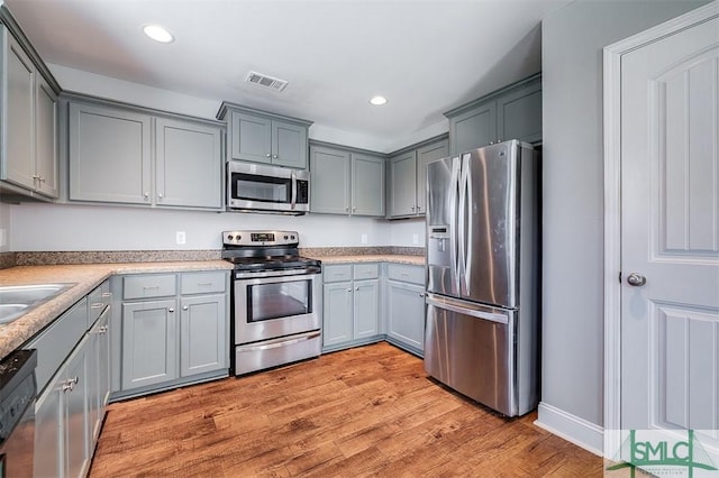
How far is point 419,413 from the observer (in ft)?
7.00

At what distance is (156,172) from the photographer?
2611 mm

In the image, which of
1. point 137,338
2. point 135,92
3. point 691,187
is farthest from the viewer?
point 135,92

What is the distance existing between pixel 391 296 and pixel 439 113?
6.60 ft

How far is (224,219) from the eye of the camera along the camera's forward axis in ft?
10.3

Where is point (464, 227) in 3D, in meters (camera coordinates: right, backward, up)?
(0.74, -2.25, 0.08)

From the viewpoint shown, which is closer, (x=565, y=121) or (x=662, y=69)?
(x=662, y=69)

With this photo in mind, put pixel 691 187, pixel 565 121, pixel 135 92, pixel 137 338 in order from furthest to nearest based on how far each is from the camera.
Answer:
pixel 135 92 > pixel 137 338 > pixel 565 121 > pixel 691 187

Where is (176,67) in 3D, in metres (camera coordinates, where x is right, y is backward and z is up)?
(-1.41, -2.46, 1.32)

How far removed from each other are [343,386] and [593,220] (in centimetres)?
204

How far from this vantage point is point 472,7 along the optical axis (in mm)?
1807

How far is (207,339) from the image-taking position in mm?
2527

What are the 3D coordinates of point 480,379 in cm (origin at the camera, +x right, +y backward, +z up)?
(83, -218, -97)

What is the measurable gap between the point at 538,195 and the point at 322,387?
2.10m

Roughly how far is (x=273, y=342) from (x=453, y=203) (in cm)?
191

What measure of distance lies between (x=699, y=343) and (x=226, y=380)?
9.63 feet

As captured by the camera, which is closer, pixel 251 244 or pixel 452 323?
pixel 452 323

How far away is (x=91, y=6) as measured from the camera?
181 centimetres

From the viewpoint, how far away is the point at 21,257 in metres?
2.33

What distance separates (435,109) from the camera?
326cm

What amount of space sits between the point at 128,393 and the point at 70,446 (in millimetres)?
1215

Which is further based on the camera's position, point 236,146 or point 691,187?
point 236,146

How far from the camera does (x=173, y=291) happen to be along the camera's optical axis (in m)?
2.39
